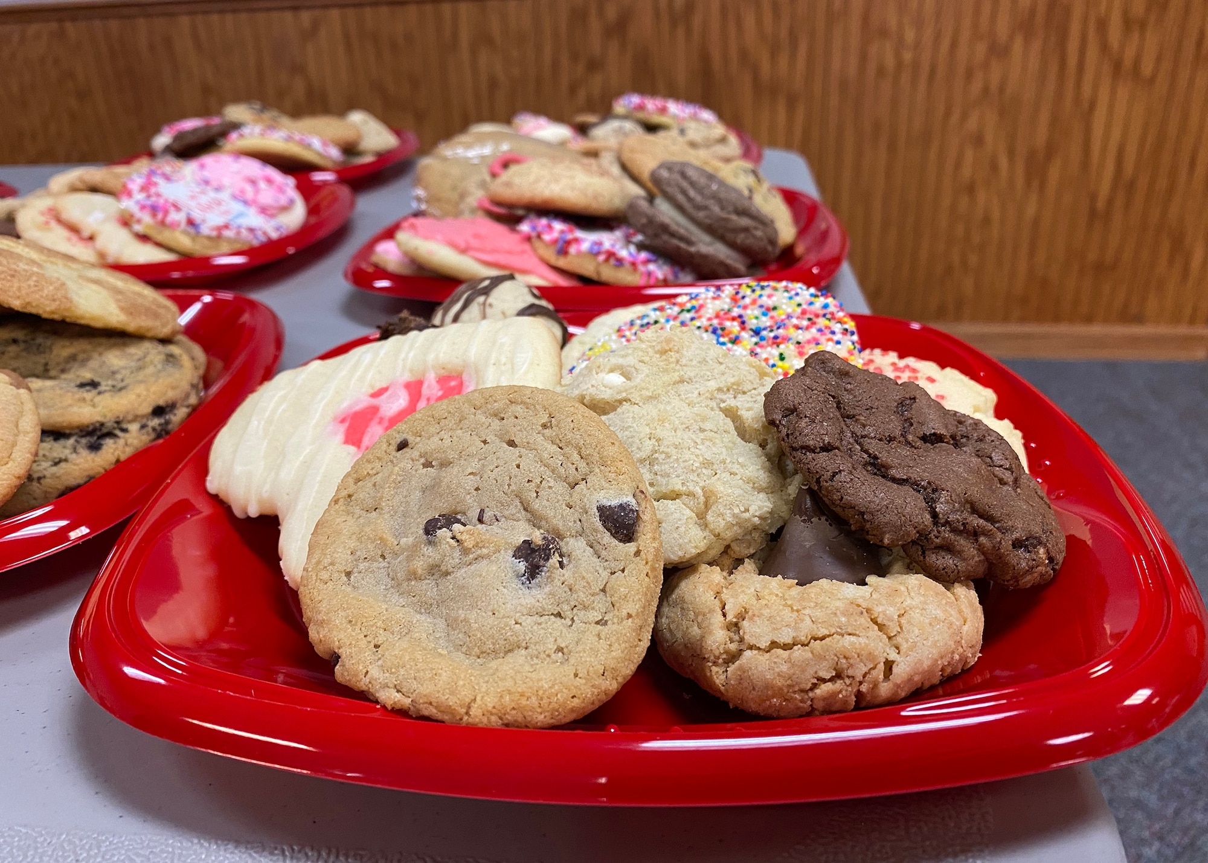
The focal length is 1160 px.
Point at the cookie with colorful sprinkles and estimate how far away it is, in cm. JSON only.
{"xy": [740, 325], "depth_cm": 32.0}
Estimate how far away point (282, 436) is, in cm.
29.2
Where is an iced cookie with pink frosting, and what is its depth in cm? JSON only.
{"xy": [355, 413], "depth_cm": 29.2}
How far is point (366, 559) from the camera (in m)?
0.244
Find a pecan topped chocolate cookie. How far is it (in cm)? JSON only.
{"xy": [915, 474], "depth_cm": 24.6}
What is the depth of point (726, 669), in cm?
23.2
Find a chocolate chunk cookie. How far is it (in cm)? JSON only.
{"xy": [488, 564], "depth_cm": 23.2}
